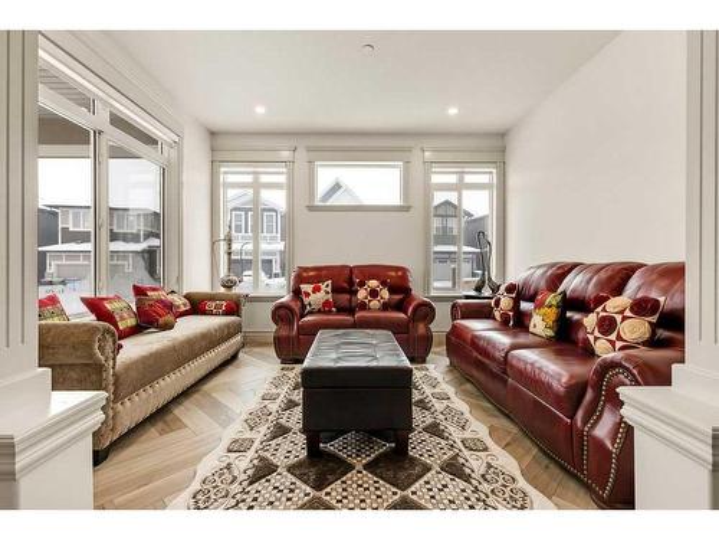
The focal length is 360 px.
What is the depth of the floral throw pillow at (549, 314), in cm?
258.6
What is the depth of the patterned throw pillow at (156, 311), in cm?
296.3
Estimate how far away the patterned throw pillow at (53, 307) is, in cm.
215.4
